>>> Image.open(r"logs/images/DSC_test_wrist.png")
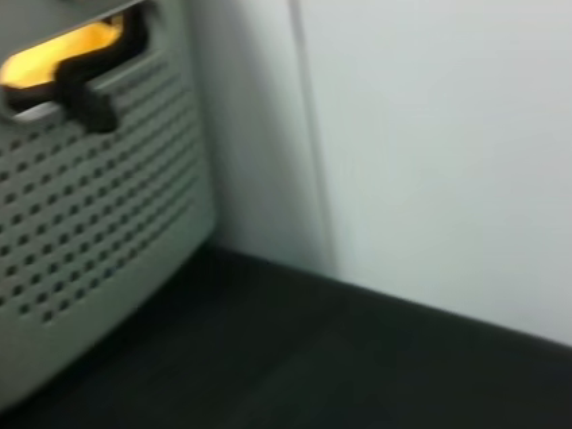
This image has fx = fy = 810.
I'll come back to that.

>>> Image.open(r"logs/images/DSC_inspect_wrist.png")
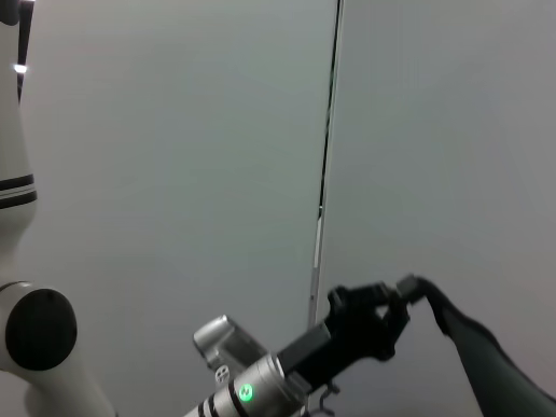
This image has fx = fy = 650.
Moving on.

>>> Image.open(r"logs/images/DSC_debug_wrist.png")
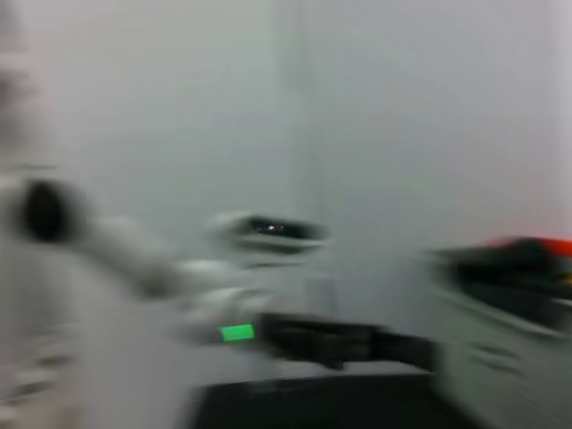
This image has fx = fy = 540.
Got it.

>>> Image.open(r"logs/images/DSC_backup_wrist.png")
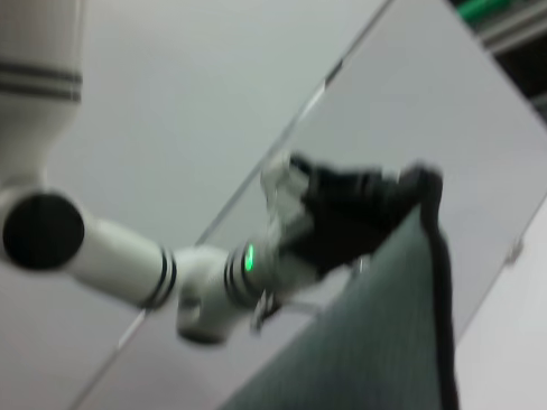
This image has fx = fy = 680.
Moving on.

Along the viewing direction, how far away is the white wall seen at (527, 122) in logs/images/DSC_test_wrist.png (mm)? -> About 416 mm
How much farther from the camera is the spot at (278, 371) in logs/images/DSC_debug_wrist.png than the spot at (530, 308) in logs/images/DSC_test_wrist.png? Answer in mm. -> 332 mm
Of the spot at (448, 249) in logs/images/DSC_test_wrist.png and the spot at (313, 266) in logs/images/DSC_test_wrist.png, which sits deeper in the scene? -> The spot at (313, 266) in logs/images/DSC_test_wrist.png
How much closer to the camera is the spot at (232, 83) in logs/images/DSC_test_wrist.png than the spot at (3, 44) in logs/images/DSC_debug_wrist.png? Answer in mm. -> 156 mm
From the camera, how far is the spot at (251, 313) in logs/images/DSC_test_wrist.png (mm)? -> About 509 mm
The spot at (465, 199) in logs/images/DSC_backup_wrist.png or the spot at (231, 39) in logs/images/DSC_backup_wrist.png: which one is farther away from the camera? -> The spot at (465, 199) in logs/images/DSC_backup_wrist.png
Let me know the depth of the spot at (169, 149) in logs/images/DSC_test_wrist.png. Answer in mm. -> About 527 mm
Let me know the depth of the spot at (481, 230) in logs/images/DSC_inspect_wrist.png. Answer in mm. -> About 801 mm
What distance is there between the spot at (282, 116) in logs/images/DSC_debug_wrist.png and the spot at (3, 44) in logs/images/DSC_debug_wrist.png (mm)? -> About 364 mm
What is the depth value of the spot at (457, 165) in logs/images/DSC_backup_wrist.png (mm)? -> About 1022 mm
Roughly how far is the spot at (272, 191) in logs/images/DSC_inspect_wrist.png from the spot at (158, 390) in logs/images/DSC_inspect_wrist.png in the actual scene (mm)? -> About 261 mm
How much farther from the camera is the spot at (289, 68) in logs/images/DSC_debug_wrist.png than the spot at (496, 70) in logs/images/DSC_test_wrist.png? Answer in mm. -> 316 mm
